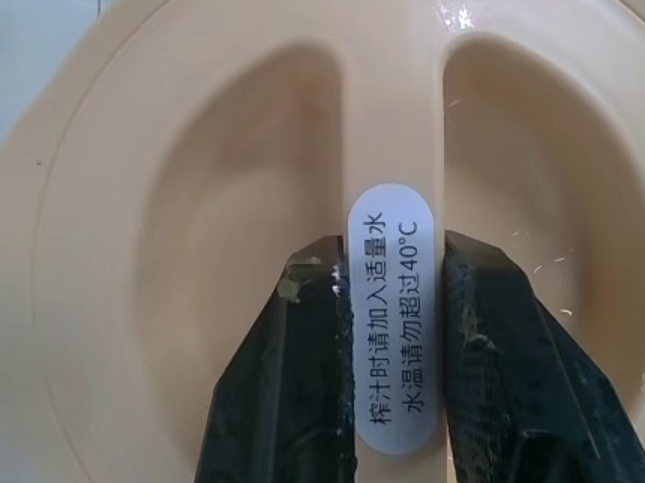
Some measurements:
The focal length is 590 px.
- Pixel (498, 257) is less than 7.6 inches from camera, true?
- yes
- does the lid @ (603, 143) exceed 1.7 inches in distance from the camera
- yes
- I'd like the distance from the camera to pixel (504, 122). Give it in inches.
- 4.4 inches
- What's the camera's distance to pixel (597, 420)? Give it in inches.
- 2.4 inches
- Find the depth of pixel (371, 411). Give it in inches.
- 3.6 inches
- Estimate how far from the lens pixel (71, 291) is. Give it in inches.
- 4.0 inches
